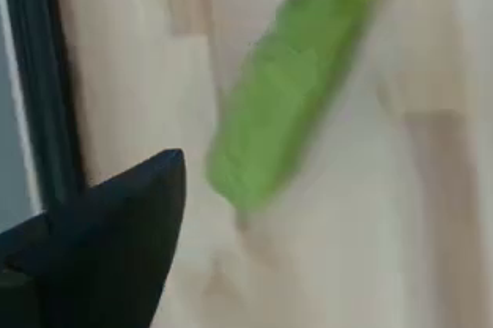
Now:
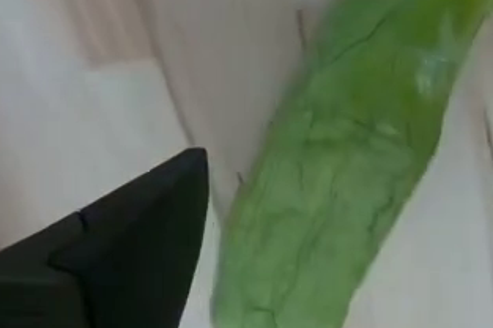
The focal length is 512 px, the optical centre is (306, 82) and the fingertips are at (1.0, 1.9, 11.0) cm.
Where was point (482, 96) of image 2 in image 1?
[381, 74]
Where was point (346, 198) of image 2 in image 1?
[280, 87]
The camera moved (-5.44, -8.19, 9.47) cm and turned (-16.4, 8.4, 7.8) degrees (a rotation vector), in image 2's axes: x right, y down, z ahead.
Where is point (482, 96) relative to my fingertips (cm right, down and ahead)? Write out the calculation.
Match in image 1: (381, 74)
Lens distortion: small
Corrected for the turn = (381, 74) rotated by (16.4, -8.4, -7.8) degrees = (295, -82)
Disparity in x = 295 - 482 = -187 px
Pixels from centre = 295 - 306 = -11 px
Depth = (focal length * move right - pixels from centre * move ahead) / disparity = (512 * (-5.44) - (-11) * 9.47) / (-187) = (-2785.28 - (-104.17)) / (-187) = -2681.11 / (-187) = 14.3 cm
Right of the camera = (x - centre x) * depth / focal length = (482 - 306) * 14.3 / 512 = 4.9 cm
Down from the camera = (y - centre y) * depth / focal length = (96 - 82) * 14.3 / 512 = 0.4 cm
From the fingertips = (right, down, depth) - fingertips = (4.9, 0.4, 14.3) - (1.0, 1.9, 11.0) = (3.9, -1.5, 3.3) cm
If I closed now, would that point be between the fingertips? no
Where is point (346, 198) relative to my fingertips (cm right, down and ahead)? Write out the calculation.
Match in image 1: (280, 87)
Lens distortion: small
Corrected for the turn = (280, 87) rotated by (16.4, -8.4, -7.8) degrees = (191, -55)
Disparity in y = -55 - 198 = -253 px
Pixels from centre = -55 - 82 = -137 px
Depth = (focal length * move down - pixels from centre * move ahead) / disparity = (512 * (-8.19) - (-137) * 9.47) / (-253) = (-4193.28 - (-1297.39)) / (-253) = -2895.89 / (-253) = 11.4 cm
Right of the camera = (x - centre x) * depth / focal length = (346 - 306) * 11.4 / 512 = 0.9 cm
Down from the camera = (y - centre y) * depth / focal length = (198 - 82) * 11.4 / 512 = 2.6 cm
From the fingertips = (right, down, depth) - fingertips = (0.9, 2.6, 11.4) - (1.0, 1.9, 11.0) = (-0.1, 0.7, 0.4) cm
If I closed now, would that point be between the fingertips? yes
